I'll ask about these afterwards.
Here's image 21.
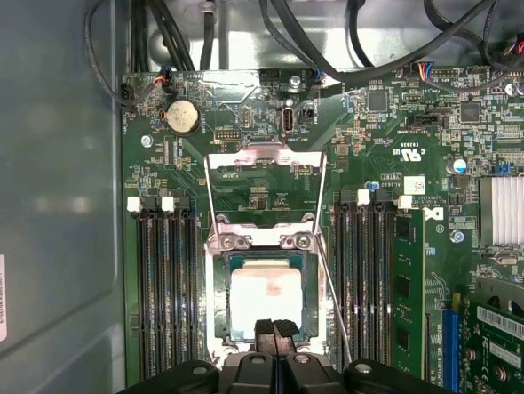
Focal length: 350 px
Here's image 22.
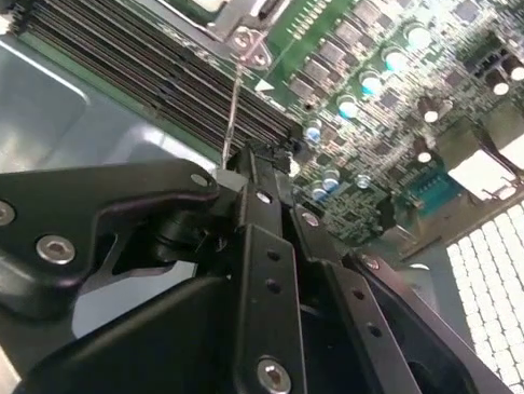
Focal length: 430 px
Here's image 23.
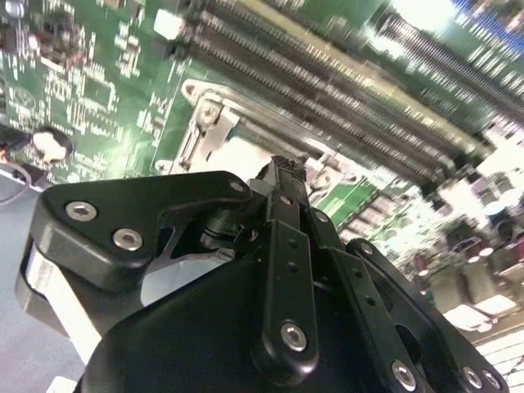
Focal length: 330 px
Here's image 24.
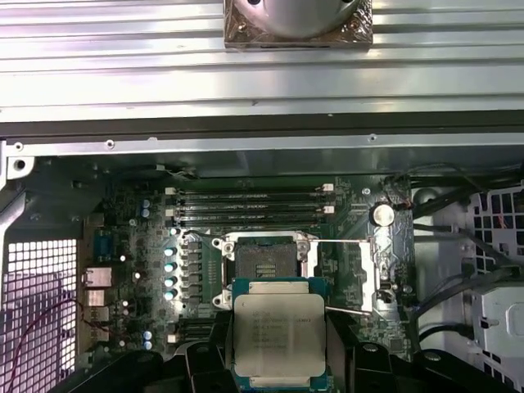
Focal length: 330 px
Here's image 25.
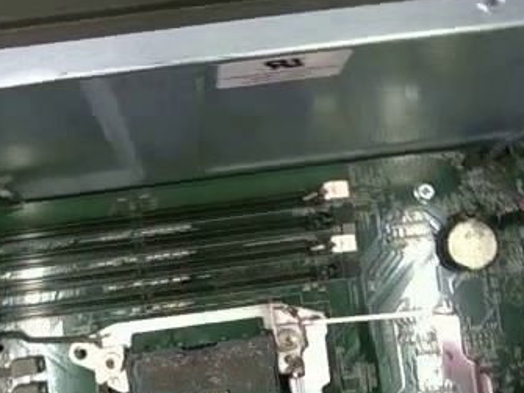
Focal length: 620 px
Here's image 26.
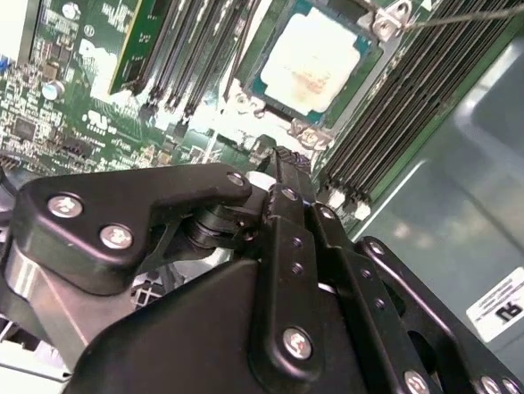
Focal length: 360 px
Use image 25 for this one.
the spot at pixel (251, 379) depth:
0.237 m
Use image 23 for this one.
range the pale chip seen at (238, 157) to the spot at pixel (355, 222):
0.077 m
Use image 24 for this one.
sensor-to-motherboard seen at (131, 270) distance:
0.313 m
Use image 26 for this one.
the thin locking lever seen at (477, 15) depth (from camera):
0.179 m
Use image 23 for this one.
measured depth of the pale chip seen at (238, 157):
0.170 m
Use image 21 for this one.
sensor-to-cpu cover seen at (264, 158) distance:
0.217 m
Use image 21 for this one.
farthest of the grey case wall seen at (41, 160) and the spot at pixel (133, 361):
the spot at pixel (133, 361)
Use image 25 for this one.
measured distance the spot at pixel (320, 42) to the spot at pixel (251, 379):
0.162 m
